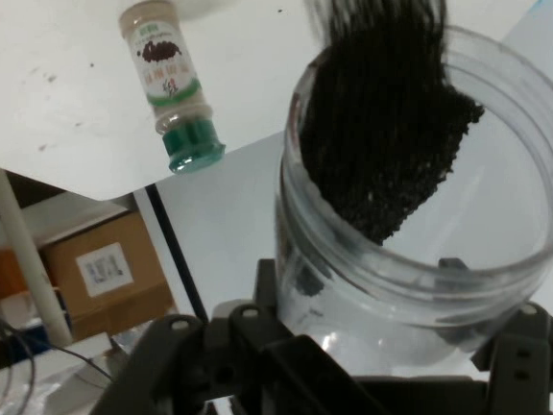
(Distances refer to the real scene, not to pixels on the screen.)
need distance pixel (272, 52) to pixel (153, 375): 0.438 meters
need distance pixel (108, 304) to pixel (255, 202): 0.471 meters
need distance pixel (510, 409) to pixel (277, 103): 0.597 meters
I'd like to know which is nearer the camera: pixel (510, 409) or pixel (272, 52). Pixel (510, 409)
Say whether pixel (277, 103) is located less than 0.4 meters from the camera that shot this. No
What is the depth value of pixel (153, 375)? 0.117 meters
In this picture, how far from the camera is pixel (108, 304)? 1.247 meters
